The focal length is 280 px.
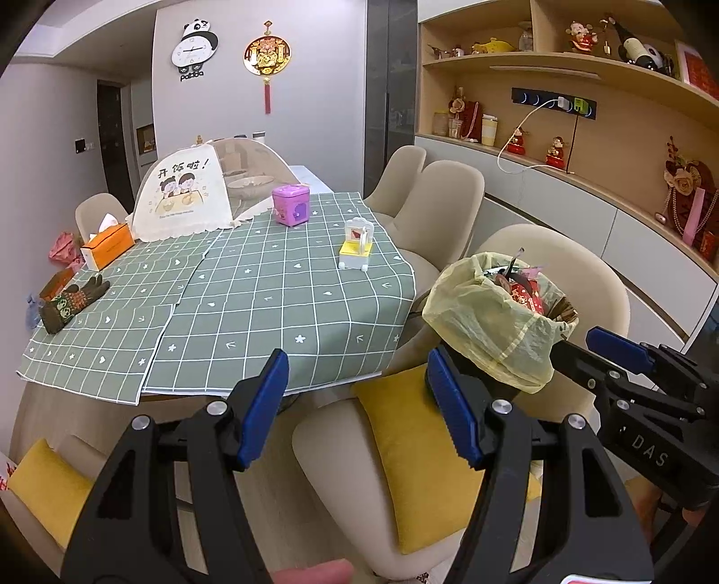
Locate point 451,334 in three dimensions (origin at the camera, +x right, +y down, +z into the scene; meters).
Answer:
(0.136, 0.069, 0.377)

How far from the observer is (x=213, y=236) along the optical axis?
2.088ft

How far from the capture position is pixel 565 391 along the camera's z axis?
0.387m

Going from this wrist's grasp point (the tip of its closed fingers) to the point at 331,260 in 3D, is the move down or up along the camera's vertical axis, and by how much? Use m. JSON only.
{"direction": "up", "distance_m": 0.086}

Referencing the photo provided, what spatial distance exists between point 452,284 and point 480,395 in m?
0.412

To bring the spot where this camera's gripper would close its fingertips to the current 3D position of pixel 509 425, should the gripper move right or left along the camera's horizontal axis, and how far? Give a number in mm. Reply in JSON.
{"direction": "right", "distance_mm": 43}

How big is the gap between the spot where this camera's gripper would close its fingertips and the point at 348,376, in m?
0.313

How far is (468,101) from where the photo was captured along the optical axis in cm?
128.6

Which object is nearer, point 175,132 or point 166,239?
point 166,239

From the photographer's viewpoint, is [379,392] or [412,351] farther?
[412,351]

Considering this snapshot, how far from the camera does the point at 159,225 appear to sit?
2.119ft

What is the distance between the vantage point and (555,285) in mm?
431

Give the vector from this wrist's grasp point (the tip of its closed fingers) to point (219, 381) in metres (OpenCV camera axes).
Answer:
(-0.171, 0.083, 0.170)

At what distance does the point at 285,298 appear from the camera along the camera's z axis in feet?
1.447

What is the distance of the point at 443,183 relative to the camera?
3.507ft

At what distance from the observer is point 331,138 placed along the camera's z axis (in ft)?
6.997

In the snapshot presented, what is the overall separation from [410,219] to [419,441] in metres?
1.009

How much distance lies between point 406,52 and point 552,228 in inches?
56.42

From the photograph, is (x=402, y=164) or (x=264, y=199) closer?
(x=264, y=199)

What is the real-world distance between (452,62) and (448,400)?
158.9 cm

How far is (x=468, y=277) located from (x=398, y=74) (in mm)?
1746

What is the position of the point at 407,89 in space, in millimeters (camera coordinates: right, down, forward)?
(327, -1259, 1409)

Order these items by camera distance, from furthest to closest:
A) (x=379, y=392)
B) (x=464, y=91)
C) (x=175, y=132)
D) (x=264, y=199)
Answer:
(x=175, y=132), (x=464, y=91), (x=264, y=199), (x=379, y=392)

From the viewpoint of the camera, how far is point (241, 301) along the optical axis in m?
0.429

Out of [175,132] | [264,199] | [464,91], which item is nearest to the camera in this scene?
[264,199]

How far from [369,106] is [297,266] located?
2.037m

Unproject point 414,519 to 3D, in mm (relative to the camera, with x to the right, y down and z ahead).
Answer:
(99, 398, 340)
